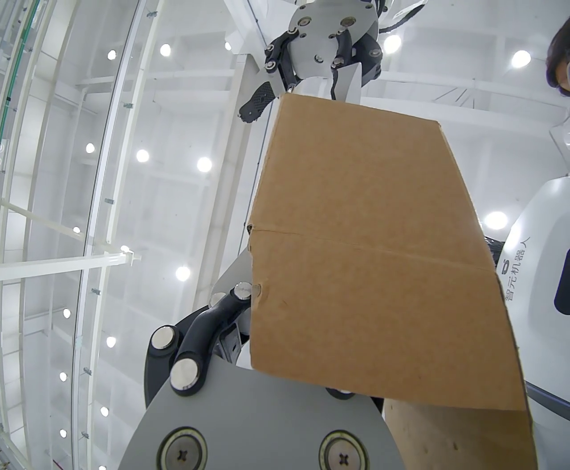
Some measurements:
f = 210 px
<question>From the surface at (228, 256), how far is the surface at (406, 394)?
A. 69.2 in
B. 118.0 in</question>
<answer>B</answer>
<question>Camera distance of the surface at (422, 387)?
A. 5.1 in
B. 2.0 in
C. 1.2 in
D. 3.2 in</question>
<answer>B</answer>
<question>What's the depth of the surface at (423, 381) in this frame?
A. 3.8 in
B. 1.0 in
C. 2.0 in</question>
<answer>C</answer>
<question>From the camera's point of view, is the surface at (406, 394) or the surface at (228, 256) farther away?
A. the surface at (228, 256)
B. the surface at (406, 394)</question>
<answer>A</answer>
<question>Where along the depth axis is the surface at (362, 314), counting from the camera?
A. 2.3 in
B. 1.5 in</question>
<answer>A</answer>
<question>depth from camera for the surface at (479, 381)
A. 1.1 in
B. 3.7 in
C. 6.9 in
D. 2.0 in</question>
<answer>D</answer>
